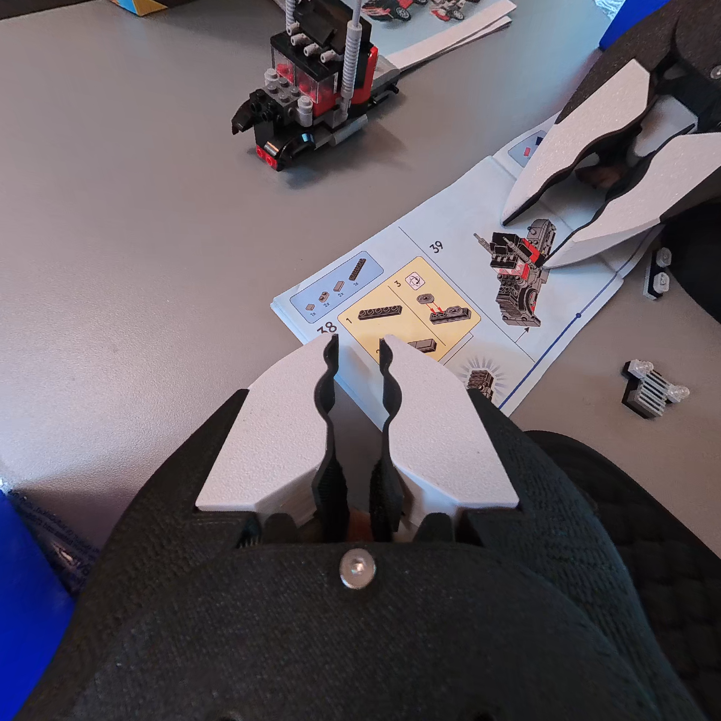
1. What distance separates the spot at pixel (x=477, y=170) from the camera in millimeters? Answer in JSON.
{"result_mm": 213}
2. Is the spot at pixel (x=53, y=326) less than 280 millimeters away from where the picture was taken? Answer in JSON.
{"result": true}
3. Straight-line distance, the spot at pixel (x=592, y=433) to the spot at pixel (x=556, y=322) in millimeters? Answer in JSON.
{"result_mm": 67}
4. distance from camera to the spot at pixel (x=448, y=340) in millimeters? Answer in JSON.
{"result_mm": 168}
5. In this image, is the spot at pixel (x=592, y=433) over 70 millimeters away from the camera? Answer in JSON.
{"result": true}
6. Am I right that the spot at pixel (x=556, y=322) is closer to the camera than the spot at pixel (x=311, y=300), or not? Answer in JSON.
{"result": false}
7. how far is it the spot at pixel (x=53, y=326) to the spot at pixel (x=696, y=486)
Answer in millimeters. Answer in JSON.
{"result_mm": 334}
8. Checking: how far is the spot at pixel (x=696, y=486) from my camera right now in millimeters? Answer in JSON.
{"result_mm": 168}
